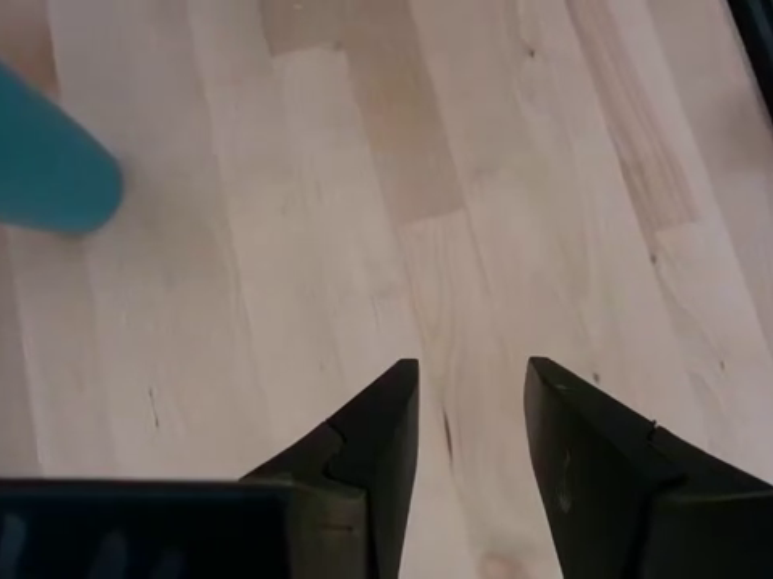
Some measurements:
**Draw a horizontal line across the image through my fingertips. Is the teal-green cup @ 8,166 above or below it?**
above

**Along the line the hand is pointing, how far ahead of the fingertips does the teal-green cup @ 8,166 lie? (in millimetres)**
140

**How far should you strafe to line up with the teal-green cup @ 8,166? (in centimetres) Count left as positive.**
19.8

